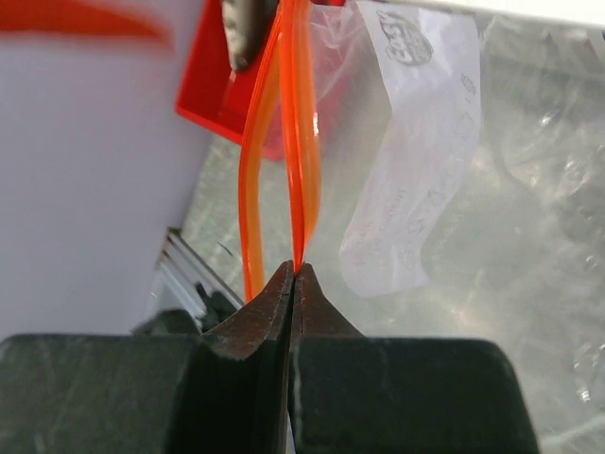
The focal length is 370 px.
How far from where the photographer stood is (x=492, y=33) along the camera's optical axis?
0.343 metres

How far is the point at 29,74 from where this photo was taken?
0.495 metres

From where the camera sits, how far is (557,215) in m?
0.299

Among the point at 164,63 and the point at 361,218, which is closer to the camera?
the point at 361,218

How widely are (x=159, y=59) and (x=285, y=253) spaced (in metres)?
0.376

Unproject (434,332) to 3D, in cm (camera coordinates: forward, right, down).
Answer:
(35.8, 12.1, 10.4)

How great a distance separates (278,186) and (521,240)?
1.044 ft

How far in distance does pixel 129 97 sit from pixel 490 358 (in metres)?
0.663

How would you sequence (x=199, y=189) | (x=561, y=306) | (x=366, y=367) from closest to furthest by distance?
(x=366, y=367) → (x=561, y=306) → (x=199, y=189)

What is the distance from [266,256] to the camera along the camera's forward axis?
53.3 centimetres

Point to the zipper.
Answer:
(298, 142)

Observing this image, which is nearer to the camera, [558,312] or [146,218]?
[558,312]

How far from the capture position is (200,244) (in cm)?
65.5

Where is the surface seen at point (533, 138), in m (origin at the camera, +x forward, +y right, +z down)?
(0.315, 0.192, -0.074)

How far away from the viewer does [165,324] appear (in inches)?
17.66

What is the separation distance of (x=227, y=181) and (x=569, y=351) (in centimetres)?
50.4

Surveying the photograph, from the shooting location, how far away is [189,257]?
26.31 inches

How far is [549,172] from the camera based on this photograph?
30.5 centimetres
